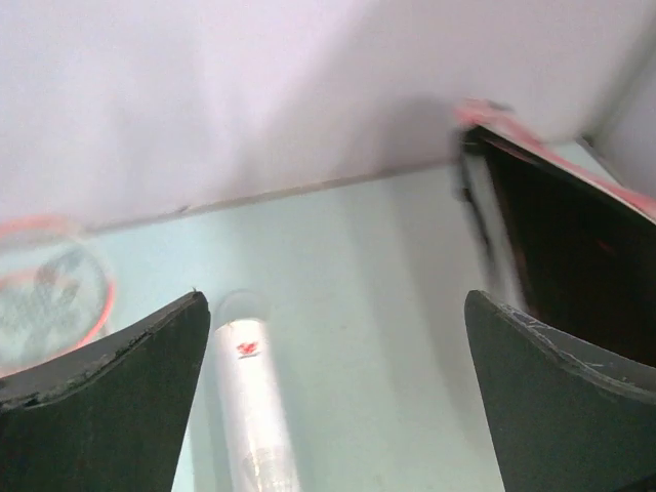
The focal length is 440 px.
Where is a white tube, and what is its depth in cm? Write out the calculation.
Pixel: (255, 422)
Edges: (223, 414), (281, 402)
Apparent size = √((281 - 223)² + (414 - 402)²) = 59 px
True size ≈ 6.2 cm
Distance = focal length · true size / apparent size = 440 · 6.2 / 59 = 46.2 cm
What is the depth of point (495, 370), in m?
0.114
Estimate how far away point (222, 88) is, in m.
0.565
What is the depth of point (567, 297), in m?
0.410
